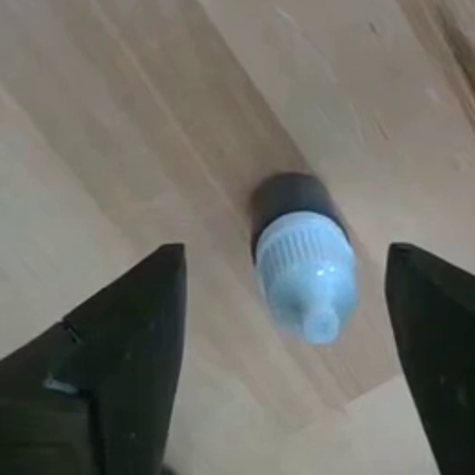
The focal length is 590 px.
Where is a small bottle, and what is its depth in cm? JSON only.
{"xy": [304, 253], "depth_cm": 9.5}
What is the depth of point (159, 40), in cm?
12.3
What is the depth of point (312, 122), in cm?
12.8
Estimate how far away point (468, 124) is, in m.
0.129
